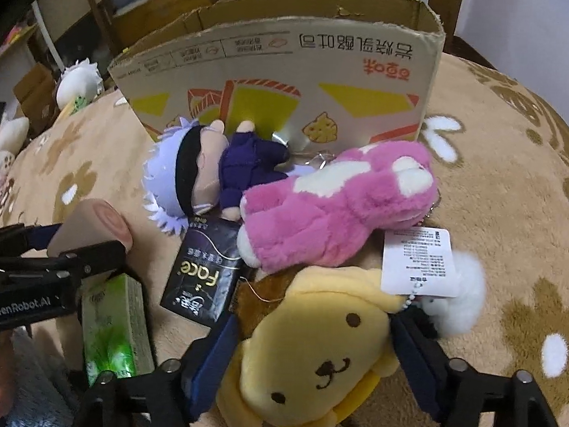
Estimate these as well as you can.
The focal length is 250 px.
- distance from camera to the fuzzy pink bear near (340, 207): 0.11 meters
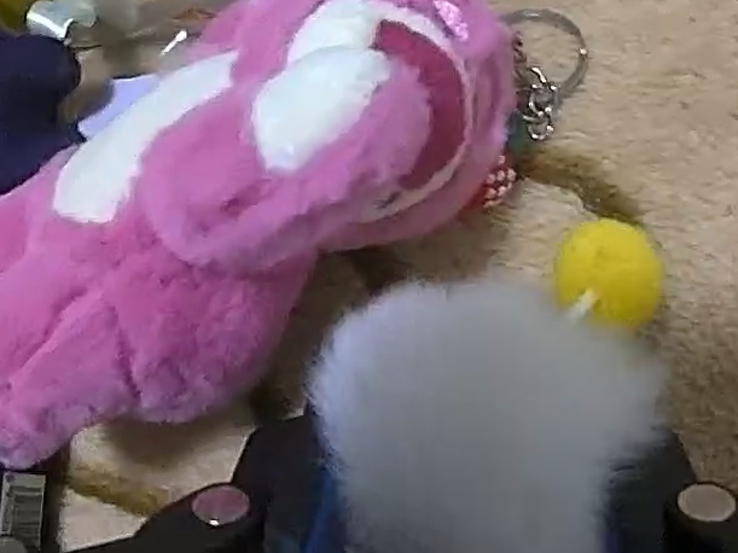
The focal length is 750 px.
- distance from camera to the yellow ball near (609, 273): 0.10 meters
